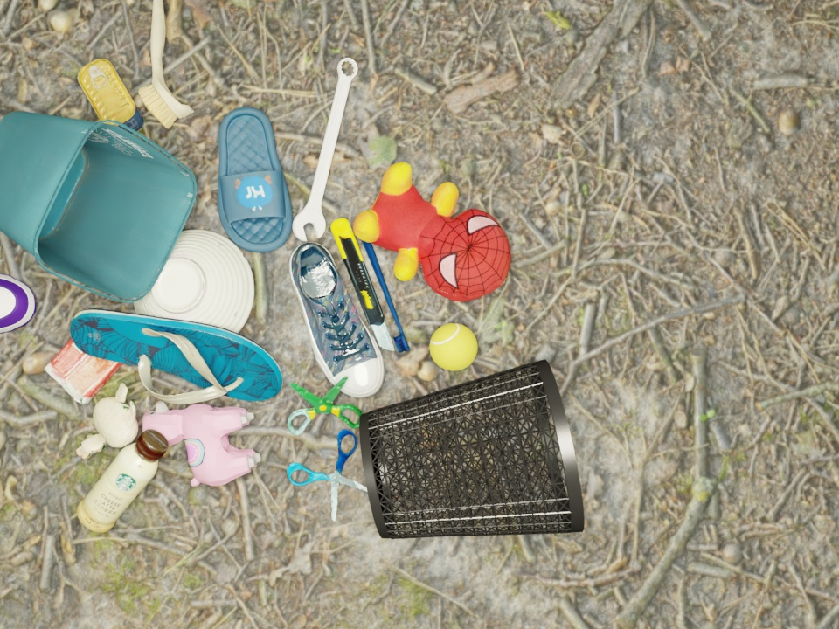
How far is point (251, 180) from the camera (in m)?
1.100
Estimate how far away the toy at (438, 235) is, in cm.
109.4
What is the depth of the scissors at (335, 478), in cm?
111.8
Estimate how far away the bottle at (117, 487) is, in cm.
108.1
